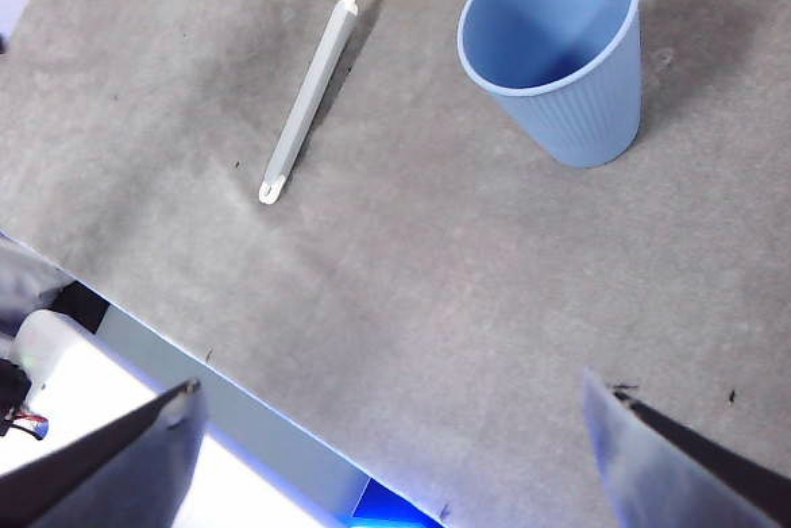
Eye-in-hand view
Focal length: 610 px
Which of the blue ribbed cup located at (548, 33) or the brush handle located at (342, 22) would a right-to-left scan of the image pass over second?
the brush handle

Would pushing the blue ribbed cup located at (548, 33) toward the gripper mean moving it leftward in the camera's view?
yes

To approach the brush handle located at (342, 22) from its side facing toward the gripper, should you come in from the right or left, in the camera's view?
right

